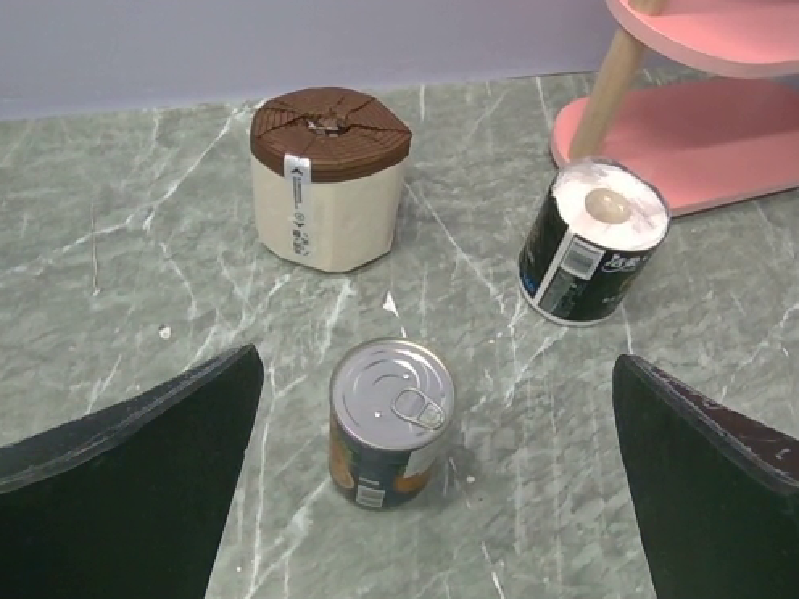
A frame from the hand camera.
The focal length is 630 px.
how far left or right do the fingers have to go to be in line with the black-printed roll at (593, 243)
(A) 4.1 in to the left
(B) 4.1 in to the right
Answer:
B
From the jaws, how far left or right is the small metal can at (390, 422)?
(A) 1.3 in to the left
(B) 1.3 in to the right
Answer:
A
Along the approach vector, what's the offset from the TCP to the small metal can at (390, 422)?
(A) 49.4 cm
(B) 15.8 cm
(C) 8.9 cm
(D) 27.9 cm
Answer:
C
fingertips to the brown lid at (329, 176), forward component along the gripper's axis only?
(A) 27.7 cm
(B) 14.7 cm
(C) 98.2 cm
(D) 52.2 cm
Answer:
A
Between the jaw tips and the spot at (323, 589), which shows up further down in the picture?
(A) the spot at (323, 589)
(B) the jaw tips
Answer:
A
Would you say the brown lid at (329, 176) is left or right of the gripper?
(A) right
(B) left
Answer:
B
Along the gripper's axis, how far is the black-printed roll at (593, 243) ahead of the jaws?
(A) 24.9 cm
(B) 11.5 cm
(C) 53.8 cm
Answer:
A
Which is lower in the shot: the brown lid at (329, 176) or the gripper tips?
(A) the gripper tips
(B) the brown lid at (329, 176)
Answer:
A
